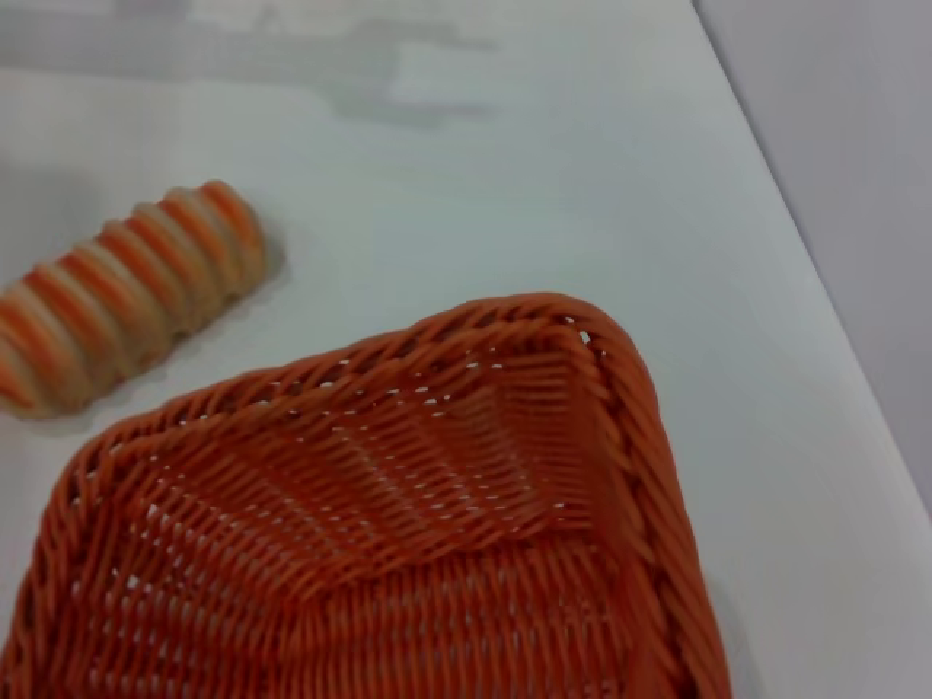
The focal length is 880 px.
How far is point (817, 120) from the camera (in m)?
0.501
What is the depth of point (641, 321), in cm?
45.5
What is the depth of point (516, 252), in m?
0.468
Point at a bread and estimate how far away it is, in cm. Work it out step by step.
Location: (95, 316)
Edge pixels: (86, 242), (158, 360)
Size in pixels = sqrt((158 - 86)^2 + (360 - 242)^2) = 138 px
Physical size: about 5.9 cm
Distance from the camera = focal length * physical size / size in pixels = 880 * 5.9 / 138 = 37.6 cm
